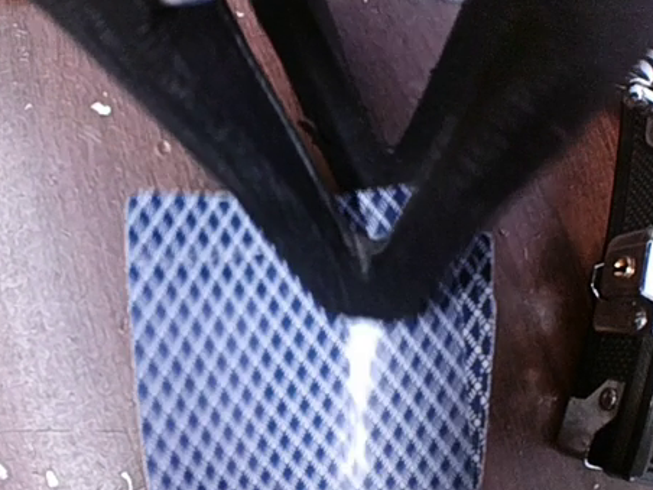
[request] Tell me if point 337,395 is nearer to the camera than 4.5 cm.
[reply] no
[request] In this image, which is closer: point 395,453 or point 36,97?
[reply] Point 395,453, by the look of it.
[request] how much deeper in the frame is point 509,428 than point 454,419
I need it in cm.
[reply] Point 509,428 sits 3 cm further back.
